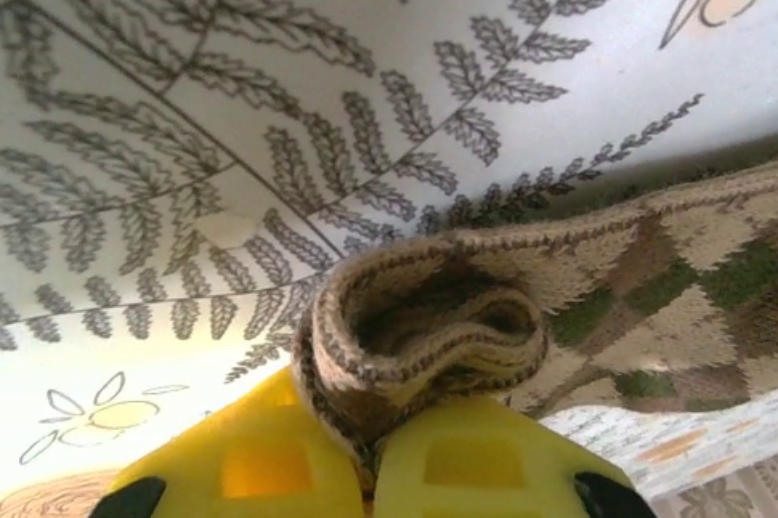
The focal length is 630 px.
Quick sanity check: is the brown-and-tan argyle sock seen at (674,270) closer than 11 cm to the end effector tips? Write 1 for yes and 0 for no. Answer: 1
